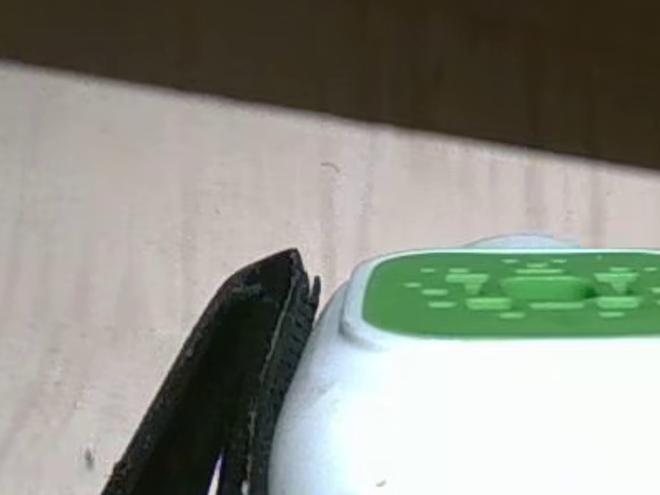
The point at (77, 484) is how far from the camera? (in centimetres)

26.3 centimetres

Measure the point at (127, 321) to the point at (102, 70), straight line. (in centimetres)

8.5 centimetres

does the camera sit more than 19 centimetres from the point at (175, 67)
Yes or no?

Yes

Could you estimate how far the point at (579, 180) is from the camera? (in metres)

0.322 metres

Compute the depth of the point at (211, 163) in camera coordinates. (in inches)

12.4 inches

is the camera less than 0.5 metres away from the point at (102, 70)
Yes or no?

Yes

